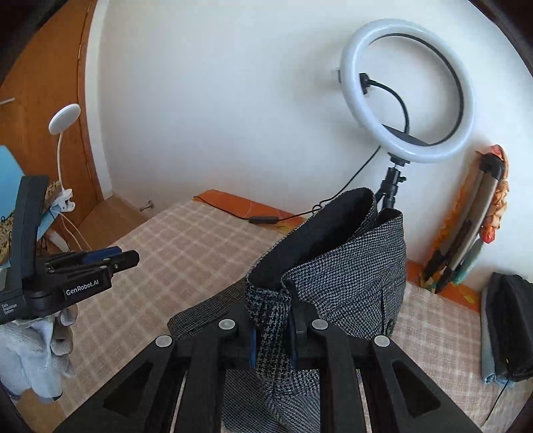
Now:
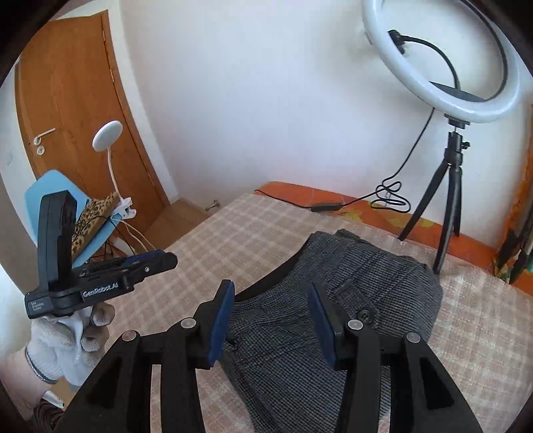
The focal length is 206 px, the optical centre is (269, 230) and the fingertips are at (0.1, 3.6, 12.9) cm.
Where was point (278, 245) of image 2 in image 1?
[218, 253]
